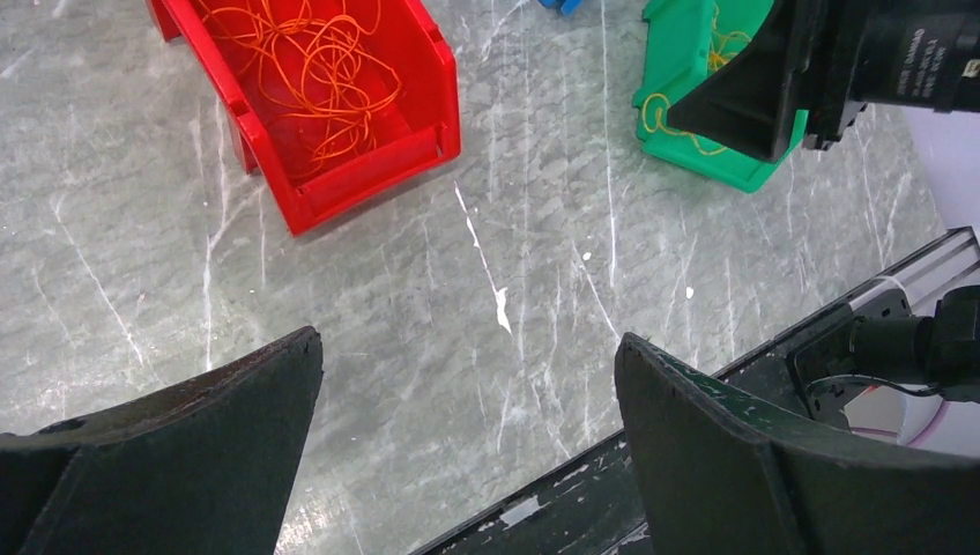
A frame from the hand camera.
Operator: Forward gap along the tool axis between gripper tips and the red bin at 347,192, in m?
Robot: 0.143
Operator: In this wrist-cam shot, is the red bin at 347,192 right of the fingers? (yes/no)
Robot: No
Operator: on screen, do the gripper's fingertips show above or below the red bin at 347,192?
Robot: Below
